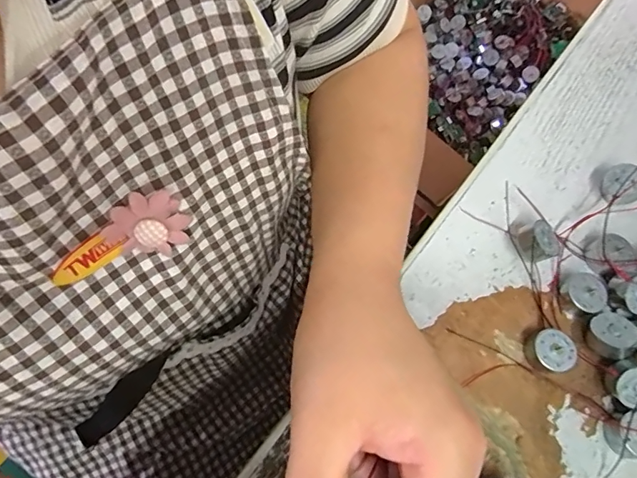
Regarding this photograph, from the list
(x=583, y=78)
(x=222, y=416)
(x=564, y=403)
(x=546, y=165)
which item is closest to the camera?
(x=564, y=403)

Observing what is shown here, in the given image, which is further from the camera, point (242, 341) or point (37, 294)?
point (242, 341)

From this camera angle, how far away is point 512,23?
709 millimetres

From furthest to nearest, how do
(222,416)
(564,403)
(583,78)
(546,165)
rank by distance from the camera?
(222,416), (583,78), (546,165), (564,403)

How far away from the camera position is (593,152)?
0.308 metres

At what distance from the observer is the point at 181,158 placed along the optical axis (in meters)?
0.192

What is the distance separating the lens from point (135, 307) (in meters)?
0.218

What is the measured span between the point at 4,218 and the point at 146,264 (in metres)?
0.069

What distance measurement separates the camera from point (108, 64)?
15.8 centimetres

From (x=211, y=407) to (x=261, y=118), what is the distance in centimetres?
32.4

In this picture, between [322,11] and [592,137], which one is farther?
[592,137]

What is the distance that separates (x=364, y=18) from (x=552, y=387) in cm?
23.7

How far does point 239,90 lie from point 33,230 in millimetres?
101

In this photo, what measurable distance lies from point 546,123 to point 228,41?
0.247m

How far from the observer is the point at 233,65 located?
0.185 meters

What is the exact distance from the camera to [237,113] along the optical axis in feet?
0.649

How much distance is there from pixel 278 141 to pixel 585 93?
10.03 inches

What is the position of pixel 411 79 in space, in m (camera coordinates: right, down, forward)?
(0.061, -0.104, 0.283)

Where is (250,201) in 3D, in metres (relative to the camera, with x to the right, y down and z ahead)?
(-0.036, -0.020, 0.226)

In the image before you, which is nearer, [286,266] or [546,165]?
[546,165]

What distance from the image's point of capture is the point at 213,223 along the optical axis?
221mm

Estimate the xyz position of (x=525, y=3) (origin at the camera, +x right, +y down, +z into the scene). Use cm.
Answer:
(33.1, -37.7, 69.5)

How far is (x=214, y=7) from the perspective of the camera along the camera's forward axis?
168mm
